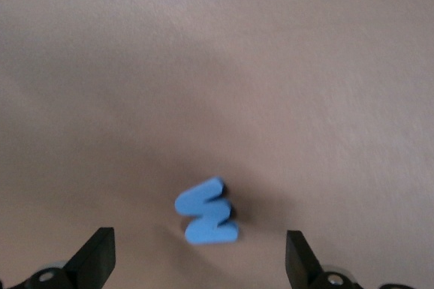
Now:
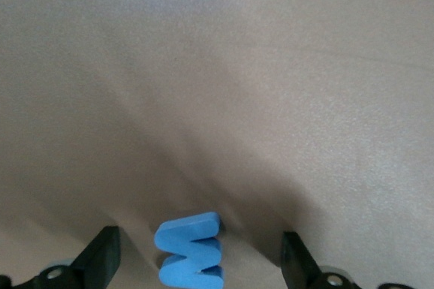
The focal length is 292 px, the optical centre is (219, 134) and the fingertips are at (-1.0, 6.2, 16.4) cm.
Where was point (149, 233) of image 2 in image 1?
[171, 204]
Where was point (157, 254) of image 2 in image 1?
[180, 219]
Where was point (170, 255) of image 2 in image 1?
[191, 217]
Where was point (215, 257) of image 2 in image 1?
[225, 211]
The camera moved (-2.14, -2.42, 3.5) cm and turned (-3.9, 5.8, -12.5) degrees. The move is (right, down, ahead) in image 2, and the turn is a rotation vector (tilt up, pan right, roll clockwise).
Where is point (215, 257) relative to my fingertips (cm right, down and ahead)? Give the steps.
In image 1: (225, 211)
Lens distortion: small
Without the rotation = (225, 211) rotated by (3.9, -5.8, 12.5) degrees = (181, 187)
Shift in y = 187 - 257 = -70 px
Pixels from centre = 187 - 134 = 53 px
Depth = (focal length × move down - pixels from centre × move ahead) / shift = (292 × (-2.42) - 53 × 3.5) / (-70) = (-706.64 - 185.5) / (-70) = -892.14 / (-70) = 12.7 cm
Right of the camera = (x - centre x) × depth / focal length = (215 - 219) × 12.7 / 292 = -0.2 cm
Down from the camera = (y - centre y) × depth / focal length = (257 - 134) × 12.7 / 292 = 5.3 cm
Offset = (right, down, depth) - fingertips = (-0.2, 5.3, 12.7) - (-1.0, 6.2, 16.4) = (0.8, -0.9, -3.7) cm
Is that point where the fingertips would close? maybe
